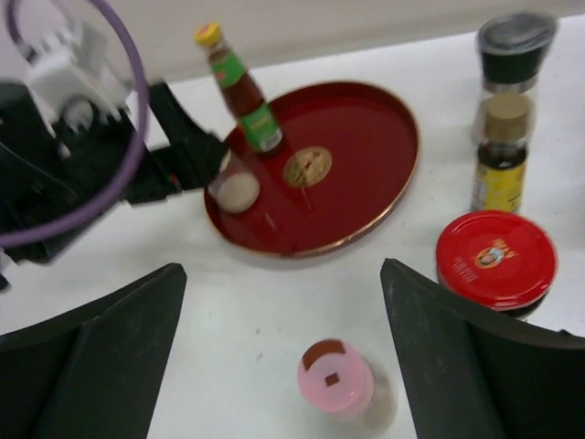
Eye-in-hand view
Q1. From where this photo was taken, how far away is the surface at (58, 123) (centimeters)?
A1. 30.7

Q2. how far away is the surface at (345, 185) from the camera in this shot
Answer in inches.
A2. 17.9

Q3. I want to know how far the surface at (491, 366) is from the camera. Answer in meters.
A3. 0.067

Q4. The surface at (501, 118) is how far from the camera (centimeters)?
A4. 24.9

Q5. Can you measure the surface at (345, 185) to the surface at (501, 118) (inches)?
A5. 8.8

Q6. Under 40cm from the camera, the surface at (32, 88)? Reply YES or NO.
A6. YES.

